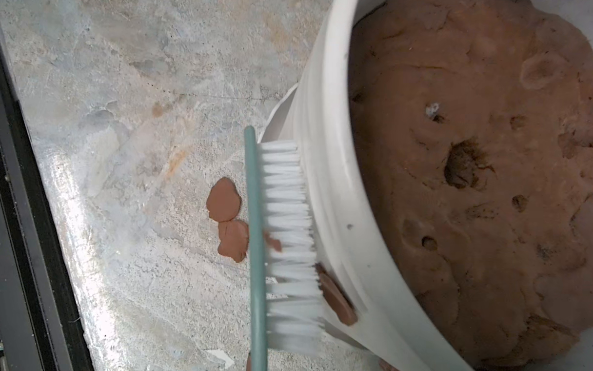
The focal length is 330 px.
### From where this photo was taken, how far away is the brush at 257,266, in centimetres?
8.8 cm.

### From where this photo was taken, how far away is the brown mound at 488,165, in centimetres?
14.5 cm.

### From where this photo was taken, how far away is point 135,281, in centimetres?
22.4 cm.

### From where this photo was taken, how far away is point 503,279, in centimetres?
14.0 cm.

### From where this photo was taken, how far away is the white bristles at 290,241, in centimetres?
9.8 cm.

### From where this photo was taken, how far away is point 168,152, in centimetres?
23.8 cm.

